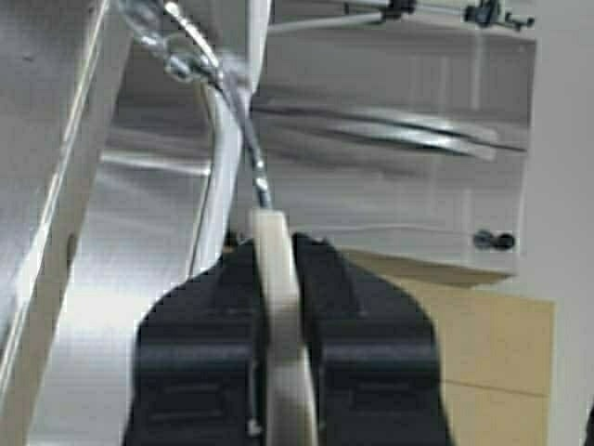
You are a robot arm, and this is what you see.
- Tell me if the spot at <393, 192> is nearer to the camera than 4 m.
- Yes
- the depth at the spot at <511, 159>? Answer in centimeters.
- Somewhere near 193.1 cm.
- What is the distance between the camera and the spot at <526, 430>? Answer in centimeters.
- Roughly 222.0 cm.
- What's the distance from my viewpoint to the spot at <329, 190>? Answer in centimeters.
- The camera is 196.3 cm from the spot at <329, 190>.
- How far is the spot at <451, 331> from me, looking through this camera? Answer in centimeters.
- I'd say 227.4 cm.
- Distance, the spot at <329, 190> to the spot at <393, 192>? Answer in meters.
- Approximately 0.202 m.
